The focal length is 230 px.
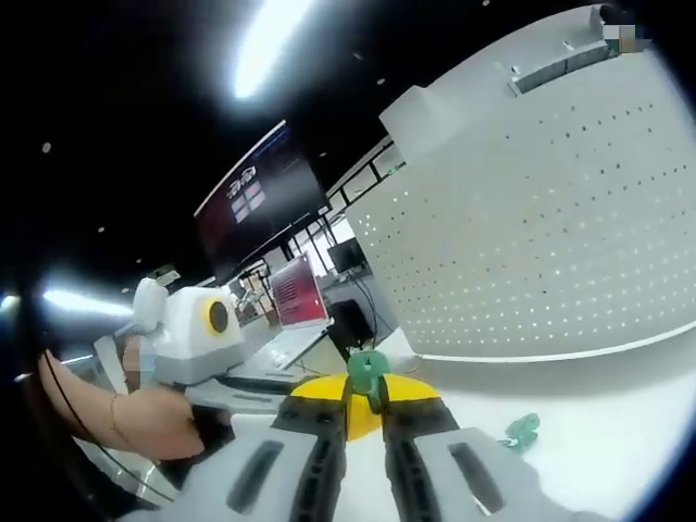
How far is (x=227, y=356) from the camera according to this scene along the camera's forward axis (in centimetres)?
14.0

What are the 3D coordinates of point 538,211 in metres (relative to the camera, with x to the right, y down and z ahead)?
(0.216, -0.068, 0.215)

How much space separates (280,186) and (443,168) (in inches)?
20.67

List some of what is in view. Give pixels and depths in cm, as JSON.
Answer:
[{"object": "green hook", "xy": [365, 370], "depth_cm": 11.5}]

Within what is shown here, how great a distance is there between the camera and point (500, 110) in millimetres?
190

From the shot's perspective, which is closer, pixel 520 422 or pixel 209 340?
pixel 209 340

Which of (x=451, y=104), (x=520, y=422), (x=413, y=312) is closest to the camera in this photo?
(x=520, y=422)

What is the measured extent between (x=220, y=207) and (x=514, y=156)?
35.85 inches

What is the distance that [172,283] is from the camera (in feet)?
14.156

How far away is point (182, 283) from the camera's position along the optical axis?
173.87 inches

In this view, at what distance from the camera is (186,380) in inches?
3.90

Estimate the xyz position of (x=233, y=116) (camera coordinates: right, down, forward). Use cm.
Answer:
(-133.0, -154.7, 170.9)

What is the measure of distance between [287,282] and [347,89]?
2397 millimetres

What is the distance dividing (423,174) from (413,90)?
9.498ft

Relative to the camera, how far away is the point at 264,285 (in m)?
4.355

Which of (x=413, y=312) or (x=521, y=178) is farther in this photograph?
(x=413, y=312)

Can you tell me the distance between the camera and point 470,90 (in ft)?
5.988

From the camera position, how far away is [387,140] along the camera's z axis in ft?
11.125
